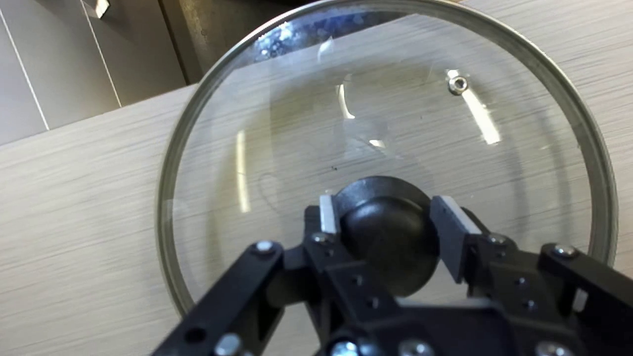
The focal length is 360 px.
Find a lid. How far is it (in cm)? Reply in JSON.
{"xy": [394, 88], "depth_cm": 22.0}
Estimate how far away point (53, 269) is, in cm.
25.2
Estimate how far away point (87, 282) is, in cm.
25.3
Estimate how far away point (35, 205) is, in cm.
24.6
